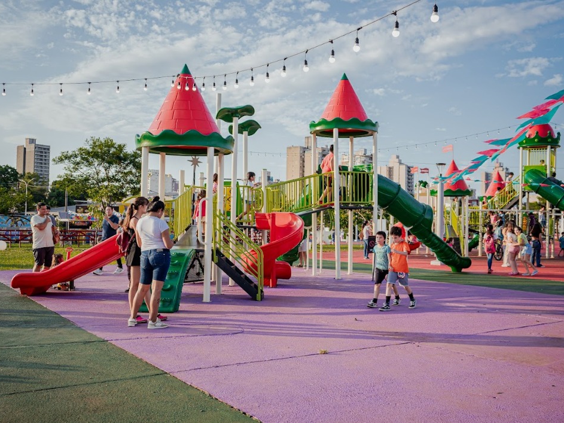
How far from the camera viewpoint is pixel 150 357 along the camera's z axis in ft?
17.9

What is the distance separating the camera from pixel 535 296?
35.8 ft

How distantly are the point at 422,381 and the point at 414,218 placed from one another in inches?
482

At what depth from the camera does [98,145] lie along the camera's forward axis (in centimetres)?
3842

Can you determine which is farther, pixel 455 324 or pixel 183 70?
pixel 183 70

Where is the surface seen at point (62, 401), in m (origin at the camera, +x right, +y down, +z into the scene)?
(-1.64, 1.43, 4.02)

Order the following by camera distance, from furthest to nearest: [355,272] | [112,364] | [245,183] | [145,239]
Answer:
[355,272]
[245,183]
[145,239]
[112,364]

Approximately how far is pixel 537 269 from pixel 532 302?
893 centimetres

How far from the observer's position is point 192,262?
11246 millimetres

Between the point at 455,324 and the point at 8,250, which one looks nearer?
the point at 455,324

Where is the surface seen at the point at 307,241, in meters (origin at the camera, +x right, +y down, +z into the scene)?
(0.85, 0.98, 17.44)

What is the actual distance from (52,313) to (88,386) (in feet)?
13.6

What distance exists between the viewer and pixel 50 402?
13.1ft

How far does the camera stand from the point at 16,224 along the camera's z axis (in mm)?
49017

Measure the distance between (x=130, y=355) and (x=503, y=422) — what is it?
3.62 meters

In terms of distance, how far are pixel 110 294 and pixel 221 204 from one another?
9.35 feet

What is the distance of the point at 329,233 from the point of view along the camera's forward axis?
53042 mm

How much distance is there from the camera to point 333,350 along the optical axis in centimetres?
594

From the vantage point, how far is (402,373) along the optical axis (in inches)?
197

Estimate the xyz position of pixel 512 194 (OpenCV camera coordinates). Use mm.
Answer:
(12310, -893, 27928)

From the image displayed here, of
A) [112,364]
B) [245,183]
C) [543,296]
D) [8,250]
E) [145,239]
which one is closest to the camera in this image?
[112,364]

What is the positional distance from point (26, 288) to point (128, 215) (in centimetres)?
386

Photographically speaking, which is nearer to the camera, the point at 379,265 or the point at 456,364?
the point at 456,364
